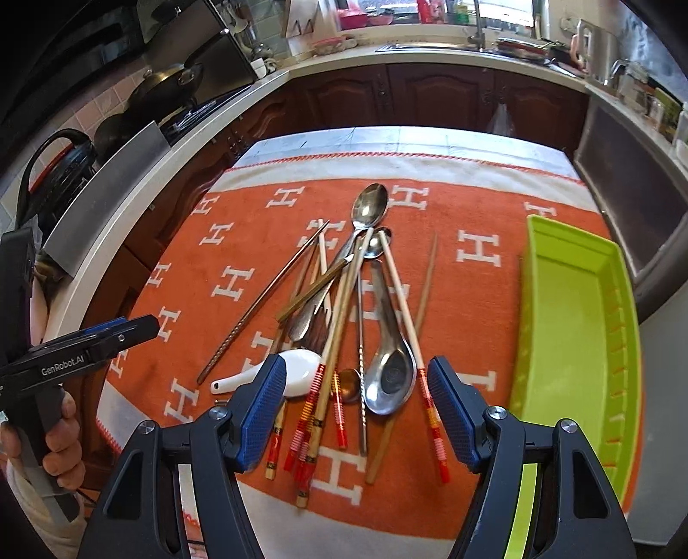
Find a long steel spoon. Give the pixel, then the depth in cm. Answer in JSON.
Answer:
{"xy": [369, 207], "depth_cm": 28.8}

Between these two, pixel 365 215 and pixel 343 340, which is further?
pixel 365 215

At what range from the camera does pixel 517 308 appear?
0.681 ft

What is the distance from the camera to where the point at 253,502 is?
0.514 ft

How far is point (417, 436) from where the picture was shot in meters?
0.17

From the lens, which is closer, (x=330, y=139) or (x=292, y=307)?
(x=292, y=307)

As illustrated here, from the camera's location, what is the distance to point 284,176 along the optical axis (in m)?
0.39

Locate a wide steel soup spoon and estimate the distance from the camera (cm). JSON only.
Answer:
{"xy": [394, 379], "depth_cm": 19.0}

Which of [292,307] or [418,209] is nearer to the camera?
[292,307]

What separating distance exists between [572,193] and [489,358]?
30.3 cm

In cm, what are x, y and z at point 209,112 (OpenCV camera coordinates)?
(-40.6, -50.2, 51.7)

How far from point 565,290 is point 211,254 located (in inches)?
16.82

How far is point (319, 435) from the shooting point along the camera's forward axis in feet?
0.58

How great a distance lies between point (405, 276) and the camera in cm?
24.6

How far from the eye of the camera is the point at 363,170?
0.35 meters

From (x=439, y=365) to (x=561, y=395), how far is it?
156mm

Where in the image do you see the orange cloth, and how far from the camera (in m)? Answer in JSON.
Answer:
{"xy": [224, 241], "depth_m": 0.328}

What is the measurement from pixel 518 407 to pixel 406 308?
4.76 inches

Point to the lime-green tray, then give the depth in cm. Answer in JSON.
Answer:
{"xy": [572, 336], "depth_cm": 18.0}

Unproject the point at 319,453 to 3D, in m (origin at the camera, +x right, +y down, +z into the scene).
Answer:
(-0.028, 0.124, 0.176)

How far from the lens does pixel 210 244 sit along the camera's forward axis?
1.092 ft

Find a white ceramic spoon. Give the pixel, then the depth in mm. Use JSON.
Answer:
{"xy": [297, 372], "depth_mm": 198}
